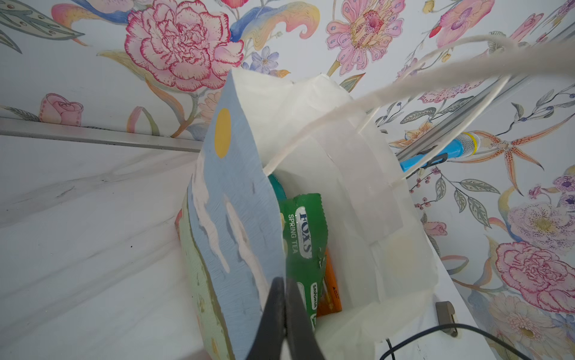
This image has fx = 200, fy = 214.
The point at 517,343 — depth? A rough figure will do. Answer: The point at 517,343 sits about 0.53 metres away.
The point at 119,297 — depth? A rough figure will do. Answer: The point at 119,297 sits about 0.25 metres away.
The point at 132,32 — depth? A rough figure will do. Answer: The point at 132,32 sits about 0.27 metres away.
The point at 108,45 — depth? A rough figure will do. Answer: The point at 108,45 sits about 0.27 metres away.
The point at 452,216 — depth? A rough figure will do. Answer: The point at 452,216 sits about 0.65 metres away.
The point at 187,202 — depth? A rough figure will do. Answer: The point at 187,202 sits about 0.21 metres away.
